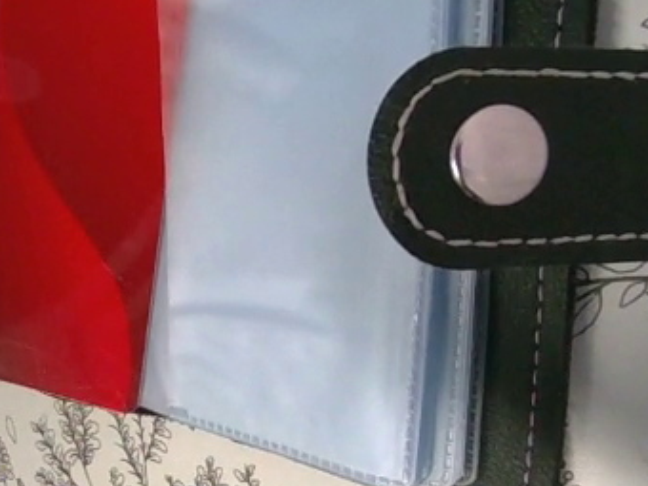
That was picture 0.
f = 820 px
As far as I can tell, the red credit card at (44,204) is 6 inches from the camera.
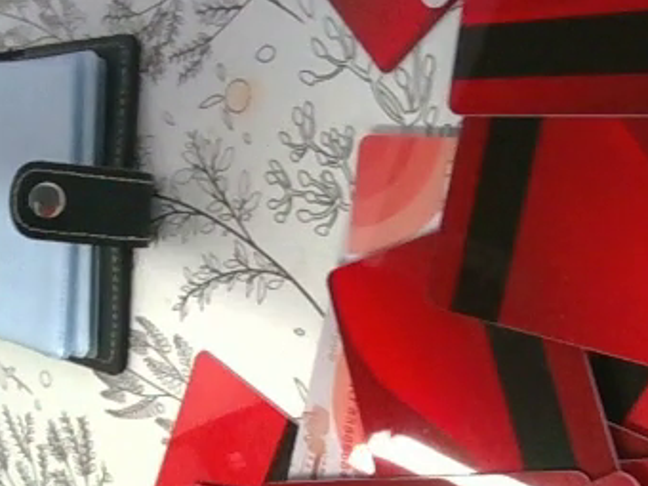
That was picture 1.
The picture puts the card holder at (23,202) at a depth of 9 inches.
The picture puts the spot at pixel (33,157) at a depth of 10 inches.
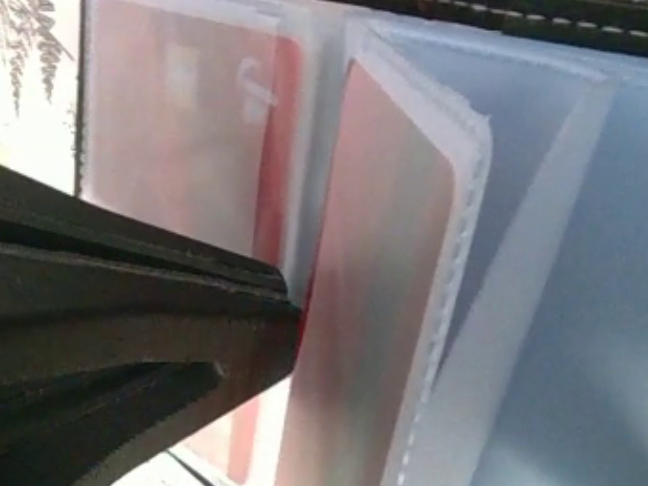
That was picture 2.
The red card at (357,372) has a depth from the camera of 4 inches.
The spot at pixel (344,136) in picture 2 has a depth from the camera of 5 inches.
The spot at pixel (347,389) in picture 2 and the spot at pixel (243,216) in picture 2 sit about 2 inches from each other.
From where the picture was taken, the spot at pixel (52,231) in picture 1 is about 9 inches away.
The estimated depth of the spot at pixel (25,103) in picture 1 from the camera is 10 inches.
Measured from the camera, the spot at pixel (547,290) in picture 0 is 5 inches away.
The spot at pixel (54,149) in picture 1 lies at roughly 10 inches from the camera.
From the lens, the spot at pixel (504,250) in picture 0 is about 3 inches away.
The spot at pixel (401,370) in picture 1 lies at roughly 7 inches from the camera.
